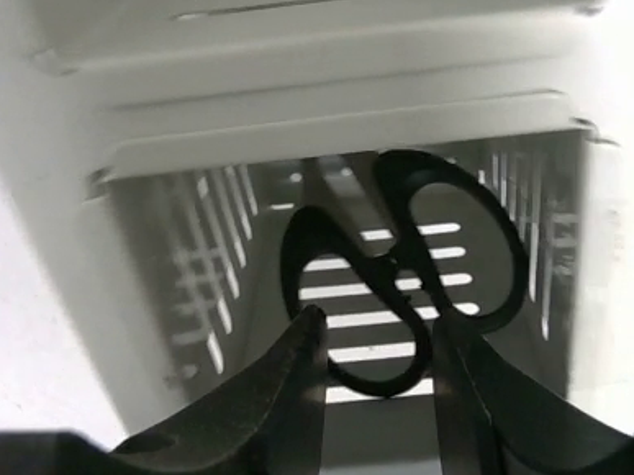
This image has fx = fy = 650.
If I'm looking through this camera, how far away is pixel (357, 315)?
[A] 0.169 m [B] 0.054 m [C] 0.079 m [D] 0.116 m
[A]
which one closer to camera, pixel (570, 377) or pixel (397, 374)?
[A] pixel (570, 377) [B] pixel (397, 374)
[A]
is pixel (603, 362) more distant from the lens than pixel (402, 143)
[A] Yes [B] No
[A]
